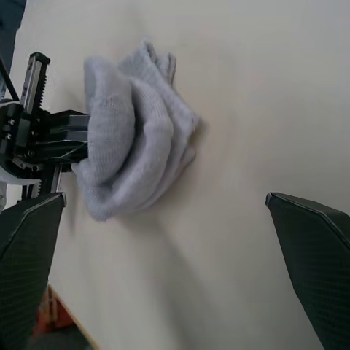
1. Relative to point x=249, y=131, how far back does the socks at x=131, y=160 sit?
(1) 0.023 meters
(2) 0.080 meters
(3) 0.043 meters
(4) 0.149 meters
1
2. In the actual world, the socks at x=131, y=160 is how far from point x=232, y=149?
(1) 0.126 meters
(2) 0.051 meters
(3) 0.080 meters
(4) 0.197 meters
2
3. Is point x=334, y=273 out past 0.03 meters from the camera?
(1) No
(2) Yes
2
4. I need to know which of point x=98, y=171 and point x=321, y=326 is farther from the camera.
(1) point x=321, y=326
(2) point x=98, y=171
2
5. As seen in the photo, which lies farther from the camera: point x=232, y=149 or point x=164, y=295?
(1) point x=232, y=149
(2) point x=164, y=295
2
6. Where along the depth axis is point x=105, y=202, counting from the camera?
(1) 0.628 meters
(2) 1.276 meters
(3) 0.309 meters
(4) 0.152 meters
4
